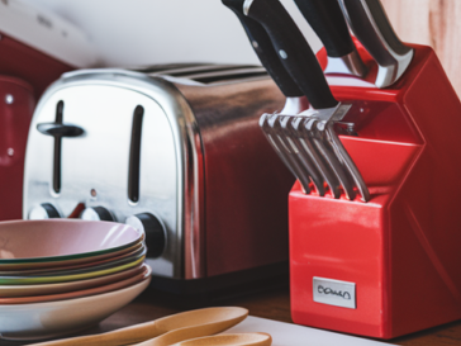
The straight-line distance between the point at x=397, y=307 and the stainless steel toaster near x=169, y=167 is 0.8 feet.
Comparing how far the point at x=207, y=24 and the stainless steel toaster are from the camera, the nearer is the stainless steel toaster.
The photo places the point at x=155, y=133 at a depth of 4.3 feet.
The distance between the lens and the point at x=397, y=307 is 3.9 feet.
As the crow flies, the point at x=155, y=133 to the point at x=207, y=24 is 1.2 feet.
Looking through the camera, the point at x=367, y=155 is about 3.9 feet away.
